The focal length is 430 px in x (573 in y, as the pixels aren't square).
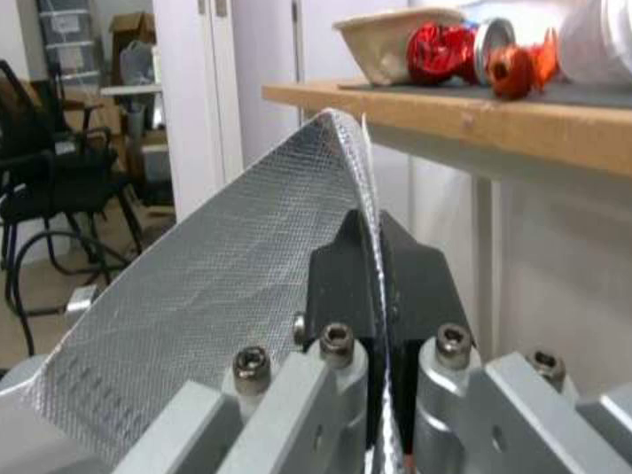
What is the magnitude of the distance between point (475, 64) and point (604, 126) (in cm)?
22.0

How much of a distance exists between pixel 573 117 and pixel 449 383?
20.0 cm

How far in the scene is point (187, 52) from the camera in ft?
3.579

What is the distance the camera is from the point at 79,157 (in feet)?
7.413

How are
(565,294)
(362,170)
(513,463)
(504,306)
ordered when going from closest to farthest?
(513,463) → (362,170) → (565,294) → (504,306)

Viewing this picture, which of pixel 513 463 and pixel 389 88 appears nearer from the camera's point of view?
pixel 513 463

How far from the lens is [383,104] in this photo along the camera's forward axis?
43.4cm

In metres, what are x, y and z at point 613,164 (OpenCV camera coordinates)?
(0.155, -0.028, 0.215)

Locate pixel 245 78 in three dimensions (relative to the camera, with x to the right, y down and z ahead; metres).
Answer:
(-0.202, -0.349, 1.257)

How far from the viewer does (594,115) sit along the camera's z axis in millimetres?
228

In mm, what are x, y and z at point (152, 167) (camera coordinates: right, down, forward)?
(-1170, -377, 3140)

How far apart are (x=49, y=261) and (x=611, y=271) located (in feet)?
8.046

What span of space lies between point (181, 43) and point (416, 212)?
3.047 feet

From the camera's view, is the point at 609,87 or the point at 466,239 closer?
the point at 609,87

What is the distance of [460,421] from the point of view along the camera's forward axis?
8.7cm

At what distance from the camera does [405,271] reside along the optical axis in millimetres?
114

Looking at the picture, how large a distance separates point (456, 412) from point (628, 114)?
0.665 feet

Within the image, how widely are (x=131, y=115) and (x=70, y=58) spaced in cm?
52.2

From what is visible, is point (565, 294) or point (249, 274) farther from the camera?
point (565, 294)

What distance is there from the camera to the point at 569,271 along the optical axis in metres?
1.015

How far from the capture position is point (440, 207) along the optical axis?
146.8cm

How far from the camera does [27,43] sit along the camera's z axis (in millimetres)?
2706

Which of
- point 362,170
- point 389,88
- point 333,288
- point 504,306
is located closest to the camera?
point 333,288
